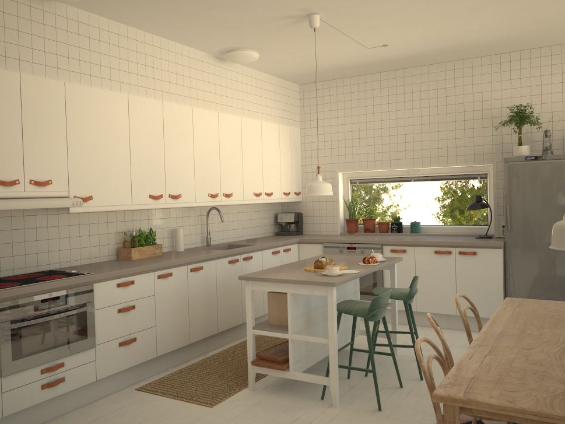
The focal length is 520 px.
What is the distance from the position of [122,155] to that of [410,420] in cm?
291

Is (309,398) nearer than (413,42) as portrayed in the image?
Yes

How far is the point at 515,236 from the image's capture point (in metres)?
5.05

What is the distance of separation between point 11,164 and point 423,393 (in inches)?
128

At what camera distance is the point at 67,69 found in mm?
3779

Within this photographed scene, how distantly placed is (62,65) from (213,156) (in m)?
1.80

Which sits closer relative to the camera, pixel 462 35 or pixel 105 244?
pixel 105 244

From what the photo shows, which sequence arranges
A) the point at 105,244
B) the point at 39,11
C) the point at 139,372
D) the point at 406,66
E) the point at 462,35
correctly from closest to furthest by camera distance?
the point at 39,11
the point at 139,372
the point at 105,244
the point at 462,35
the point at 406,66

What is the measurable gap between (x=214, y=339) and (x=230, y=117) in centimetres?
228

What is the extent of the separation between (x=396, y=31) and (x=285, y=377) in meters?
3.12

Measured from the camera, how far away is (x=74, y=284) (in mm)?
3566

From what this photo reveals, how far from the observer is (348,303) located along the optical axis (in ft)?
12.4

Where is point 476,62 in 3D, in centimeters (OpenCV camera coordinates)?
(212, -164, 565)

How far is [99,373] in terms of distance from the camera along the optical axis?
3.72 meters

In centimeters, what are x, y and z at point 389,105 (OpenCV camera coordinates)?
(128, -128, 617)

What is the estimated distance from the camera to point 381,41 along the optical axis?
195 inches

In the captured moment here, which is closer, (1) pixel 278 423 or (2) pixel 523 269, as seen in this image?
(1) pixel 278 423

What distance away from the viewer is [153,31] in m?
4.45

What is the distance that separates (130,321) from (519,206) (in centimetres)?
373

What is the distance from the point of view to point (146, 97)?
4448 mm

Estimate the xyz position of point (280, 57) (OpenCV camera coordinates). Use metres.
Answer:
(-0.02, -1.62, 5.40)

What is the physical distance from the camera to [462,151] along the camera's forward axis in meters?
5.76

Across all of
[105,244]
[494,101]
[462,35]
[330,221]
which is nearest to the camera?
[105,244]
